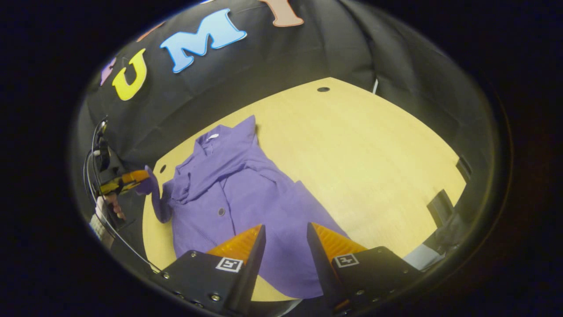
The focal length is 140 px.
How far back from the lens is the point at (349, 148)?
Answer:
0.276 m
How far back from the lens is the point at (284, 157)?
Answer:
0.319 m
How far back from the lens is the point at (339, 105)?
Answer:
0.393 m
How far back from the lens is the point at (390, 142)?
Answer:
0.245 m
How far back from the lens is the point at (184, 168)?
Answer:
0.412 m
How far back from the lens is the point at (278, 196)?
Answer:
0.242 m
